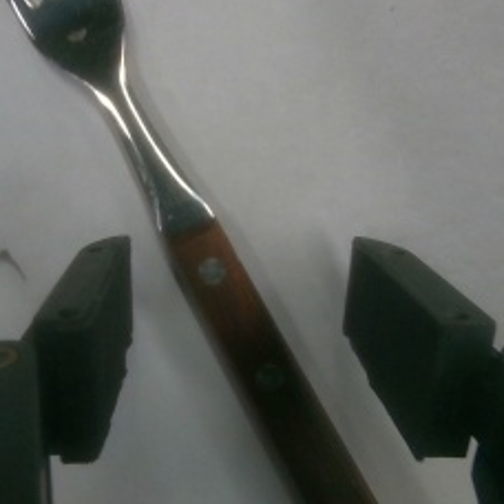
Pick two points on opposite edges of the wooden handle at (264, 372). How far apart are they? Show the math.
Physical size ≈ 1.5 cm
Endpoints: (236, 389), (292, 357)
Size in the image = √((292 − 236)² + (389 − 357)²) = 64 px
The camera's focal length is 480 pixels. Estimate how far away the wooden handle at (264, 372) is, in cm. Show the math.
Depth = focal length × physical size ÷ size in the image = 480 × 1.5 ÷ 64 = 11.2 cm
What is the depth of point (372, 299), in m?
0.084
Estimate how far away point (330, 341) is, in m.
0.117
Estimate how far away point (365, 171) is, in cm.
11.6
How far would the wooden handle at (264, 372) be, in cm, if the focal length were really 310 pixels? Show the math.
Depth = focal length × physical size ÷ size in the image = 310 × 1.5 ÷ 64 = 7.3 cm
